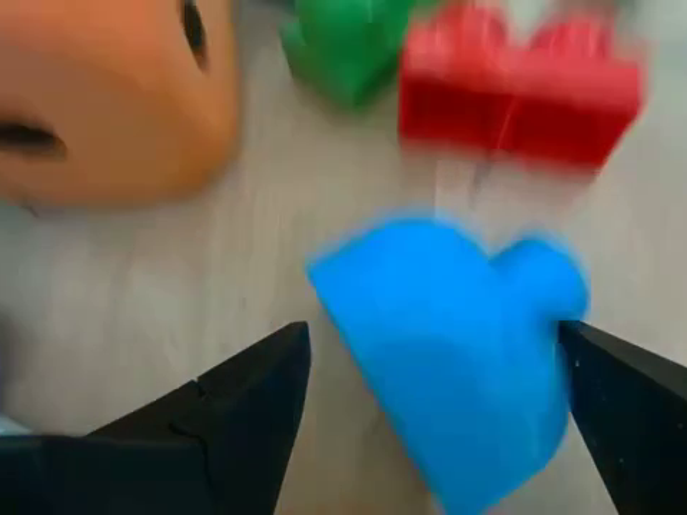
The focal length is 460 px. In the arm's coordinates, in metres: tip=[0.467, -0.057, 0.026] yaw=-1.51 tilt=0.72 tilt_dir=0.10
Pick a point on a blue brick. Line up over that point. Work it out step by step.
Blue brick: at (457, 356)
Going straight down, the gripper lands at: (431, 339)
Offset right in the image ≈ 0.005 m
Offset up in the image ≈ -0.006 m
Image right, in the arm's axes = (cos(yaw), sin(yaw)) = (cos(-1.51), sin(-1.51)) = (0.061, -0.998)
Image up, in the arm's axes = (-sin(yaw), cos(yaw)) = (0.998, 0.061)
Move = offset right · image right + offset up · image up = 0.005 · (0.061, -0.998) + (-0.006) · (0.998, 0.061) = (-0.006, -0.005) m
Goal = tip + move = (0.467, -0.057) + (-0.006, -0.005) = (0.461, -0.062) m
Distance to move = √((-0.006)² + (-0.005)²) = 0.008 m
Lined up before moving (within 0.02 m)? 0.008 < 0.02, so yes
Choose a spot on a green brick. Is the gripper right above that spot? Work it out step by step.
Green brick: at (349, 52)
Going straight down, the gripper lands at: (431, 339)
Offset right in the image ≈ -0.022 m
Offset up in the image ≈ 0.083 m
Image right, in the arm's axes = (cos(yaw), sin(yaw)) = (cos(-1.51), sin(-1.51)) = (0.061, -0.998)
Image up, in the arm's axes = (-sin(yaw), cos(yaw)) = (0.998, 0.061)
Move = offset right · image right + offset up · image up = -0.022 · (0.061, -0.998) + 0.083 · (0.998, 0.061) = (0.081, 0.027) m
Goal = tip + move = (0.467, -0.057) + (0.081, 0.027) = (0.548, -0.030) m
Distance to move = √(0.081² + 0.027²) = 0.085 m
Lined up (within 0.02 m)? 0.085 ≥ 0.02, so no
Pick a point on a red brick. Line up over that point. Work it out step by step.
Red brick: at (521, 93)
Going straight down, the gripper lands at: (431, 339)
Offset right in the image ≈ 0.026 m
Offset up in the image ≈ 0.065 m
Image right, in the arm's axes = (cos(yaw), sin(yaw)) = (cos(-1.51), sin(-1.51)) = (0.061, -0.998)
Image up, in the arm's axes = (-sin(yaw), cos(yaw)) = (0.998, 0.061)
Move = offset right · image right + offset up · image up = 0.026 · (0.061, -0.998) + 0.065 · (0.998, 0.061) = (0.066, -0.022) m
Goal = tip + move = (0.467, -0.057) + (0.066, -0.022) = (0.533, -0.079) m
Distance to move = √(0.066² + (-0.022)²) = 0.070 m
Lined up before moving (within 0.02 m)? 0.070 ≥ 0.02, so no
